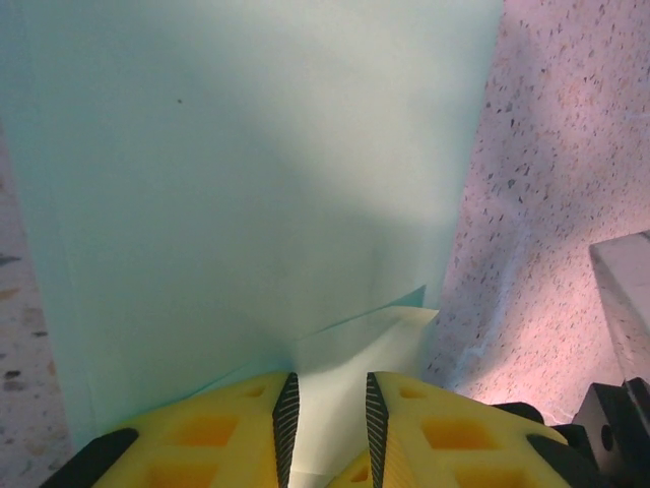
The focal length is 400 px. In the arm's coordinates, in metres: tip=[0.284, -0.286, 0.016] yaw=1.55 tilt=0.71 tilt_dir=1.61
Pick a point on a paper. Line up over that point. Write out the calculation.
Paper: pixel (240, 170)
Going straight down, the gripper lands at: (313, 374)
Offset right in the picture ≈ -0.014 m
Offset up in the picture ≈ 0.053 m
Picture right, in the arm's axes = (cos(yaw), sin(yaw)) = (cos(1.55), sin(1.55)) = (0.021, 1.000)
Picture up, in the arm's axes = (-sin(yaw), cos(yaw)) = (-1.000, 0.021)
Move = offset right · picture right + offset up · picture up = -0.014 · (0.021, 1.000) + 0.053 · (-1.000, 0.021) = (-0.053, -0.013) m
Target = tip + move = (0.284, -0.286) + (-0.053, -0.013) = (0.231, -0.299) m
Distance to move = √((-0.053)² + (-0.013)²) = 0.055 m
Lined up before the move (within 0.02 m)? 0.055 ≥ 0.02, so no
